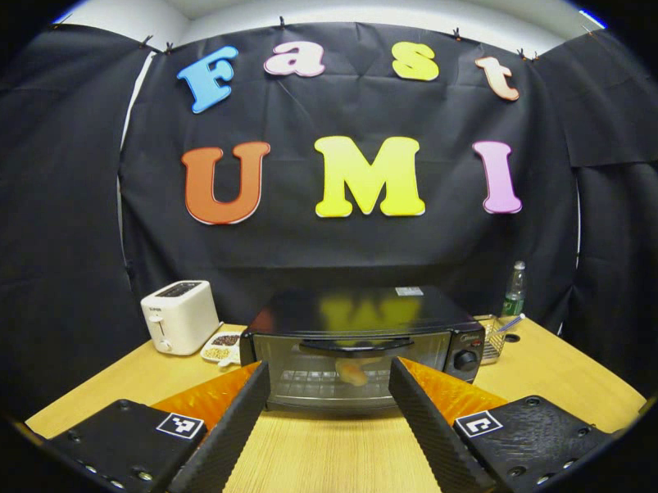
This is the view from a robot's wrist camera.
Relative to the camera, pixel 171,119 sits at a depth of 73.0 centimeters.
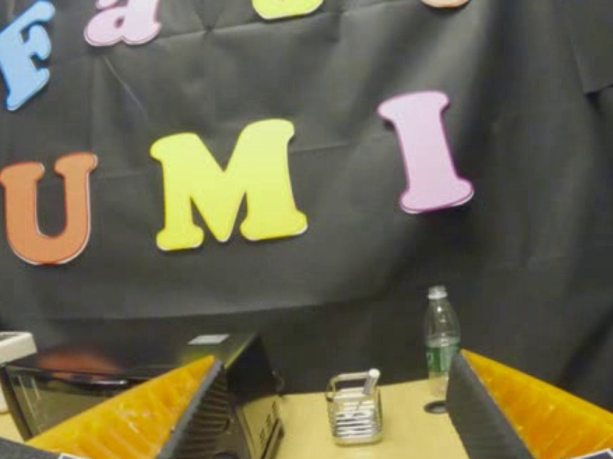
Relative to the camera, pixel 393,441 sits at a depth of 57.9 centimeters.
